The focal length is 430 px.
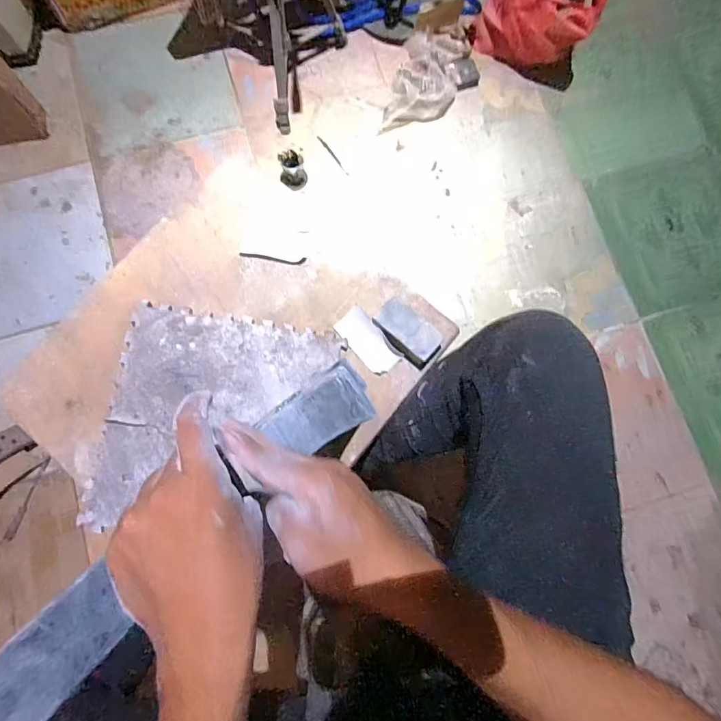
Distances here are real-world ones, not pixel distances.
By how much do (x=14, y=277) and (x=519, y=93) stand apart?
138.1 cm

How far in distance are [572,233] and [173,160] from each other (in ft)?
3.380

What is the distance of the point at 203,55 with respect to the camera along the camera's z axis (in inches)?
43.38

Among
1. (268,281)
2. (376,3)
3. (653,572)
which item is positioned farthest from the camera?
(376,3)

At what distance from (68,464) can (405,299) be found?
0.519 metres

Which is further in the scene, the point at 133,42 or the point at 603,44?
the point at 603,44

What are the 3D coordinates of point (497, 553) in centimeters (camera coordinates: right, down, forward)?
(12.8, 18.2, 43.2)

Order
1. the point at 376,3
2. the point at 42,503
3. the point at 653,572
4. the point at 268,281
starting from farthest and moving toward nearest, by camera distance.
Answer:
1. the point at 376,3
2. the point at 653,572
3. the point at 42,503
4. the point at 268,281

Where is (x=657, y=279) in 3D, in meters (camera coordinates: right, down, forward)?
(0.739, -0.208, 1.136)

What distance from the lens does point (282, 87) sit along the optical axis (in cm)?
100.8

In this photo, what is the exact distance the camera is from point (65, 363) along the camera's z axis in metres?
0.583

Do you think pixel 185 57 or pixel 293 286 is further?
pixel 185 57

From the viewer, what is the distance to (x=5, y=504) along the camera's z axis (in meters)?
0.892

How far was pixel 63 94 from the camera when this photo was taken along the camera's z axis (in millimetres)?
1043

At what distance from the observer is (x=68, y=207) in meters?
1.013

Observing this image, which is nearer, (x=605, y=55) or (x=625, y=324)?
(x=625, y=324)

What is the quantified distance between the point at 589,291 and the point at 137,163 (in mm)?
1174

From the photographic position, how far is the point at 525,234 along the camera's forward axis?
111.3 centimetres

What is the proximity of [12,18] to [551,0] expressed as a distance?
4.161ft

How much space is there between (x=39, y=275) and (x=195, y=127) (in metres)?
0.534

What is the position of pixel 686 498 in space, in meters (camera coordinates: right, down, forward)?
(0.713, 0.300, 1.023)

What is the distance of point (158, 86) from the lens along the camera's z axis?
3.553ft

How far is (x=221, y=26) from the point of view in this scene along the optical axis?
3.516 feet
